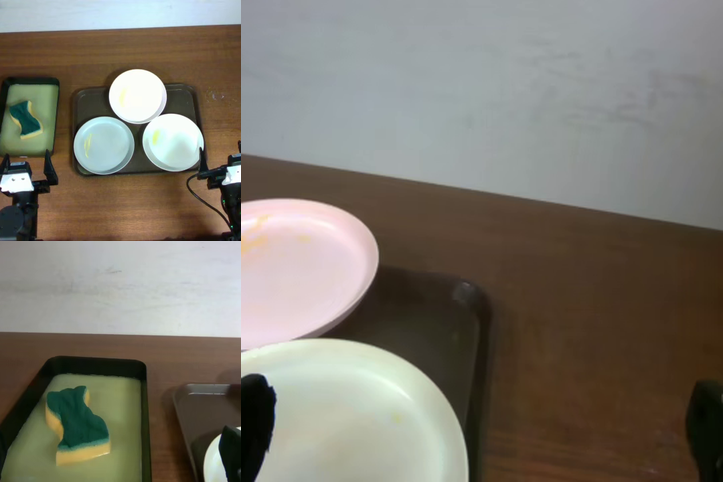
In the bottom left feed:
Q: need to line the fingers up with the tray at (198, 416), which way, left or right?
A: Pretty sure it's right.
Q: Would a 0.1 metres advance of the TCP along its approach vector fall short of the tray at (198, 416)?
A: Yes
